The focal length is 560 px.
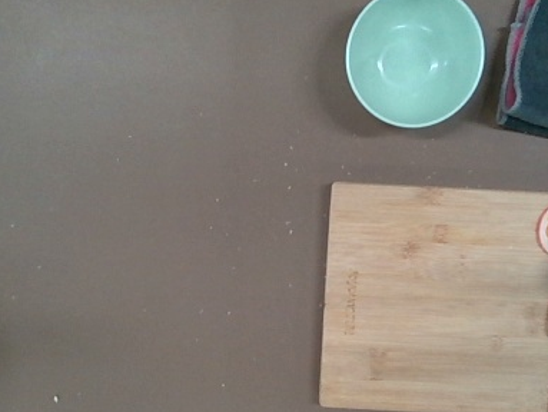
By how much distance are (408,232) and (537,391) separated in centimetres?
22.0

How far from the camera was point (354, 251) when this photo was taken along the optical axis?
21.58 inches

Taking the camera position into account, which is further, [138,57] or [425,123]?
[138,57]

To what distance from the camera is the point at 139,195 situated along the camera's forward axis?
1.874 feet

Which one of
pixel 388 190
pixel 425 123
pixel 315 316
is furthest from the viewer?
pixel 315 316

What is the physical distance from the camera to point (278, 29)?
541 millimetres

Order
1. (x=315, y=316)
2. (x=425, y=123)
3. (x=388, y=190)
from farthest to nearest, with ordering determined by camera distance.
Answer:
(x=315, y=316), (x=388, y=190), (x=425, y=123)

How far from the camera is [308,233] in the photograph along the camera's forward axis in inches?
22.19

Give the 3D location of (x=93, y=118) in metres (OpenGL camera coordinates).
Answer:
(-0.179, 0.087, -0.565)

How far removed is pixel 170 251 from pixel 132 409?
0.616 ft

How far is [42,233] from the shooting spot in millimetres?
584

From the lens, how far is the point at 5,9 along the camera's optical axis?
55.8 cm

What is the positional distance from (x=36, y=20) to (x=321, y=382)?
1.508 ft

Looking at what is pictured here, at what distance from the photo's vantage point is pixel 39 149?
57.3 cm

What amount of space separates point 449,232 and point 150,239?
0.993 feet

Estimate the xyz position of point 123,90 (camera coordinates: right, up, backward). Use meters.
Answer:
(-0.147, 0.112, -0.559)

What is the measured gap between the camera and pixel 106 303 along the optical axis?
589 mm

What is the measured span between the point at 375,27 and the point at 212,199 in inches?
8.88

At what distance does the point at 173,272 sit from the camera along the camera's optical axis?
579 millimetres

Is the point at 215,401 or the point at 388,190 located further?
the point at 215,401

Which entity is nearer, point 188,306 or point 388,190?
point 388,190

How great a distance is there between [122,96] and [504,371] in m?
0.48

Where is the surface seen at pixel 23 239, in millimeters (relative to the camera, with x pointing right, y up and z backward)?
(-261, -36, -587)
